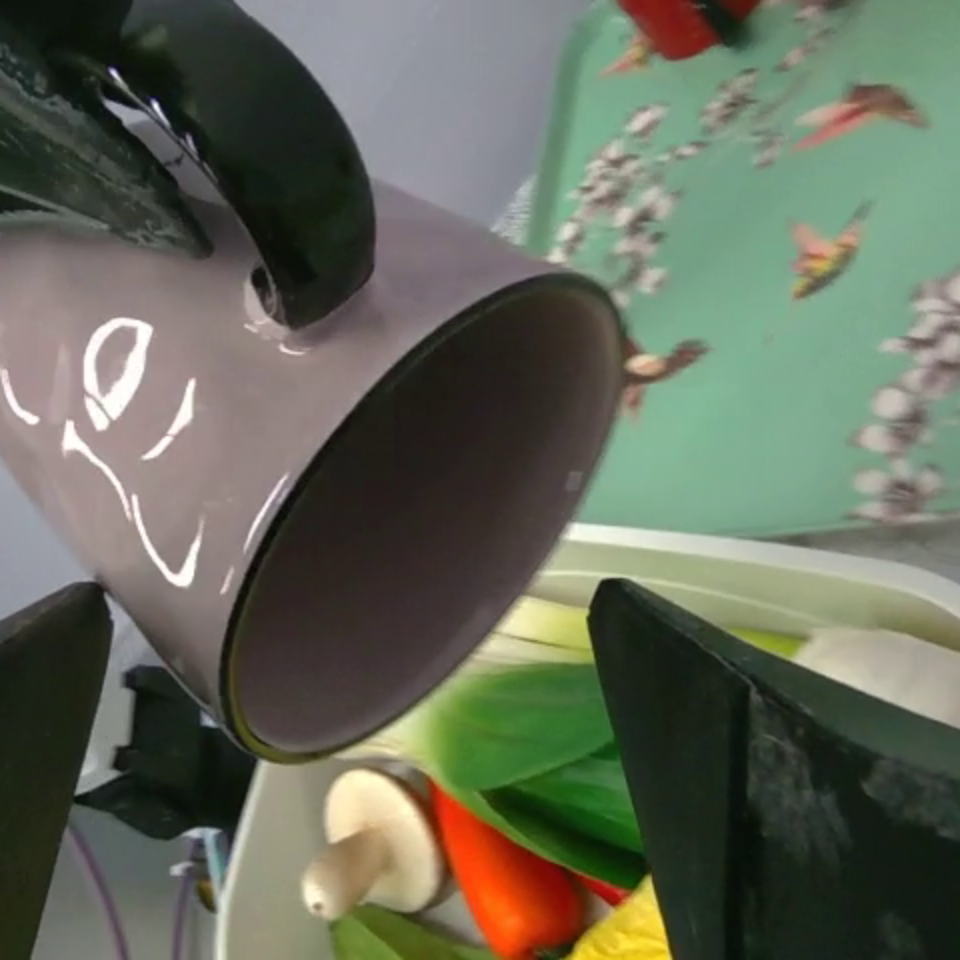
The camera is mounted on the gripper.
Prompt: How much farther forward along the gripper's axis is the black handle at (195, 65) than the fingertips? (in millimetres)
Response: 14 mm

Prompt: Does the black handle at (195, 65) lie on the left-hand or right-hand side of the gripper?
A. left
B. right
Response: A

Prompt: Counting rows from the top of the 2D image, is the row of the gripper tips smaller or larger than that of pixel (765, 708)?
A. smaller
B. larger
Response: A

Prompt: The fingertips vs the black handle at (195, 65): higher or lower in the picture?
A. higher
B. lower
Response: B

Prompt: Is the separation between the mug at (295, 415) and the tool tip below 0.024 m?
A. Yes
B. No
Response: B

